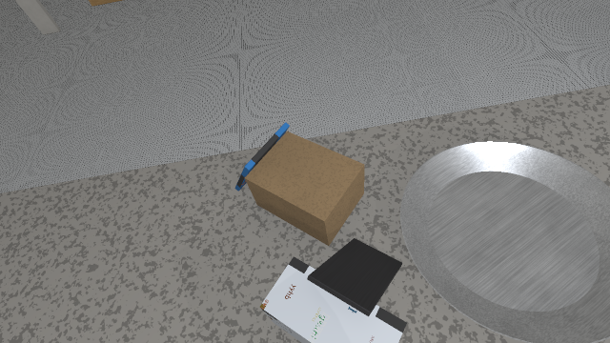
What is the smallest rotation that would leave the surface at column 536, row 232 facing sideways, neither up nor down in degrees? 90°.
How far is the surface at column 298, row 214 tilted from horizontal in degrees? 90°.
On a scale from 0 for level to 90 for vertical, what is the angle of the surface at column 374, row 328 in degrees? 0°.
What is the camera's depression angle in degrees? 53°.
